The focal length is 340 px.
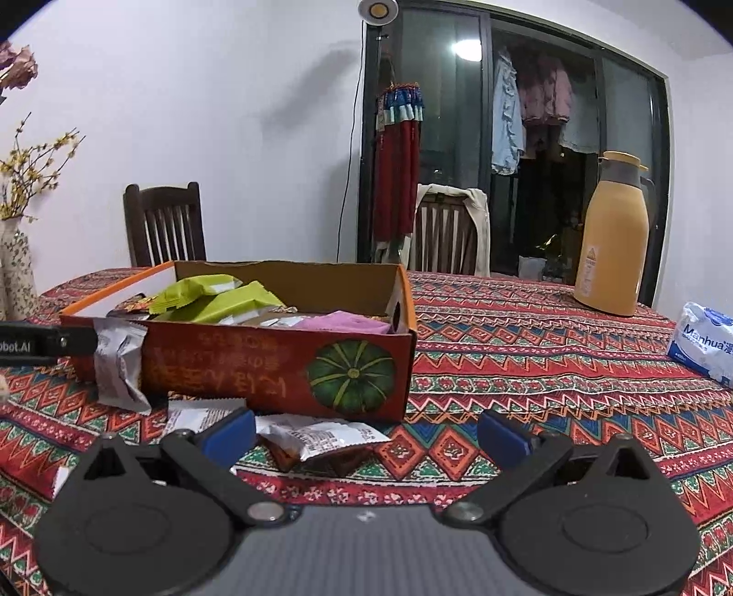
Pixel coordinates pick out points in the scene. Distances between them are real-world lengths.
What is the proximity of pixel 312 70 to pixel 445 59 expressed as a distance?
0.84 meters

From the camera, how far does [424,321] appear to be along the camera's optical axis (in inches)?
17.01

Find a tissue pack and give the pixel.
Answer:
[706, 342]

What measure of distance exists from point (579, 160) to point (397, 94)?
2.87 m

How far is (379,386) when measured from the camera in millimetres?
223

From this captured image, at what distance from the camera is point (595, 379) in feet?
0.97

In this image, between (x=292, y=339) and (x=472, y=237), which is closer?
(x=292, y=339)

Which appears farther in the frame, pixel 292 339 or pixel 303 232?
pixel 303 232

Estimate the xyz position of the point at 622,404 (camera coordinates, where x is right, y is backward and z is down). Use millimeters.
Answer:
(240, -250, 69)

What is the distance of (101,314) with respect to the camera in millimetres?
284

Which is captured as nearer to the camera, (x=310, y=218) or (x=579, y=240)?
(x=310, y=218)

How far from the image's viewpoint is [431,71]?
1647 millimetres

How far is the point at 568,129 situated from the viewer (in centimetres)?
210.8

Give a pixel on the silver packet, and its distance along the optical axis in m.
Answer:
(119, 361), 0.203 m

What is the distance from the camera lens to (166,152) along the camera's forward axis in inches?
35.69

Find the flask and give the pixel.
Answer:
[612, 239]

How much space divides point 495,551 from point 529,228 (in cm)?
383.3

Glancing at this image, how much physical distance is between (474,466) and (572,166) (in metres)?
3.98

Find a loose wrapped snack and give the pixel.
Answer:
[320, 437]

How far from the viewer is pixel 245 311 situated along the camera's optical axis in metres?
0.32

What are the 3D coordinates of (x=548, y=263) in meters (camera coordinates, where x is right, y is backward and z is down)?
(2.038, -3.410, -0.763)
